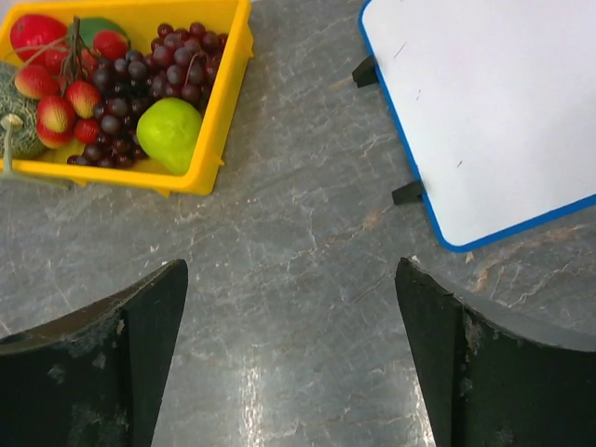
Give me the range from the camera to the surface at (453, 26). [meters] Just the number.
0.325

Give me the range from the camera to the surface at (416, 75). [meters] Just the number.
0.349

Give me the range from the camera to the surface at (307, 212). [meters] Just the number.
0.383

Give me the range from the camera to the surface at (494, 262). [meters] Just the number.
0.326

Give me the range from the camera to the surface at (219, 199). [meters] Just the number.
0.413

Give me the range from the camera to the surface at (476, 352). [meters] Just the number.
0.085

